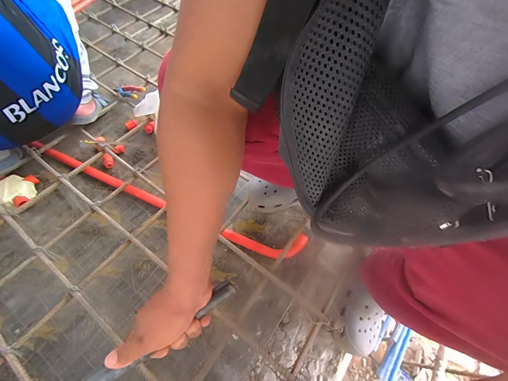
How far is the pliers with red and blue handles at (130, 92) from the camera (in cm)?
85.7
